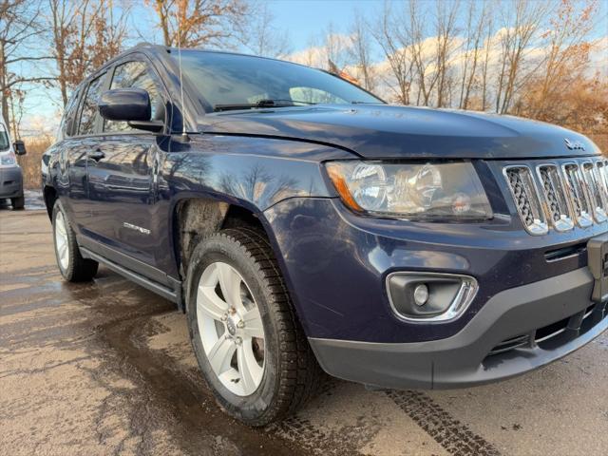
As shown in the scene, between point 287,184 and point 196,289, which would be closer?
point 287,184

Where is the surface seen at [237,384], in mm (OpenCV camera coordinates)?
(-296, 702, 2084)

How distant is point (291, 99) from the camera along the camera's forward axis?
2693mm

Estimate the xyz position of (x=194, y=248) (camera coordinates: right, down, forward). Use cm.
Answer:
(-54, 10, 230)

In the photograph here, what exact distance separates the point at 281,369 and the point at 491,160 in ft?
3.55

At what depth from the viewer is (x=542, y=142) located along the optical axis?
5.89 feet

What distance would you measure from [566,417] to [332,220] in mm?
1428

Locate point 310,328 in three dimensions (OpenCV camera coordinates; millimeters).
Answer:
(22, 361, 1671)

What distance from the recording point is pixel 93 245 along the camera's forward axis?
3.49 metres

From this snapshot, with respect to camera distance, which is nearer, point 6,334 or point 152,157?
point 152,157

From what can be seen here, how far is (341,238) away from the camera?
1.54 meters

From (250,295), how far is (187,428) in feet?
2.05

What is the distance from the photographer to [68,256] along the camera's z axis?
4.18 metres

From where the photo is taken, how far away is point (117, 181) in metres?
2.82

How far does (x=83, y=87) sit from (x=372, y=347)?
3.78 metres

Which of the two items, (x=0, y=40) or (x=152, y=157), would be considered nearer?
(x=152, y=157)

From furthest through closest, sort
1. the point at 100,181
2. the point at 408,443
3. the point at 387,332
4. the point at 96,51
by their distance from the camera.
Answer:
the point at 96,51
the point at 100,181
the point at 408,443
the point at 387,332

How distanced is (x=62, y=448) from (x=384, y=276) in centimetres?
149

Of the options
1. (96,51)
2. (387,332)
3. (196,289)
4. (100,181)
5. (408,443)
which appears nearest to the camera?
(387,332)

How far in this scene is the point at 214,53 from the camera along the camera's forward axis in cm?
298

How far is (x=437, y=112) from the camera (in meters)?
1.99

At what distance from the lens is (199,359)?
2264mm

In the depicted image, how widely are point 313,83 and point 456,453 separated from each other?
7.49 ft
